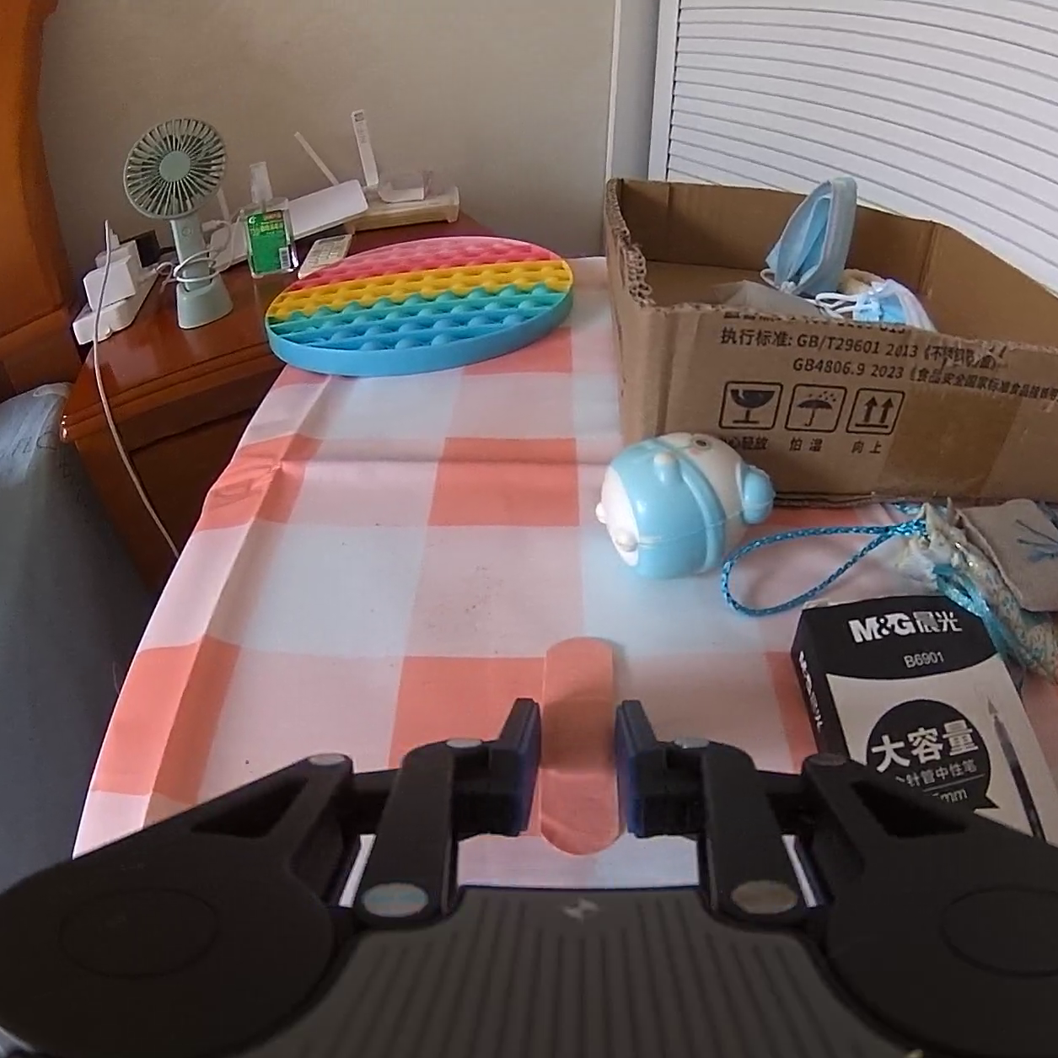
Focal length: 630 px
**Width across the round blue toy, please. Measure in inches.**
1.9

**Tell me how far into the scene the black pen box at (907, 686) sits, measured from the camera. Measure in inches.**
6.0

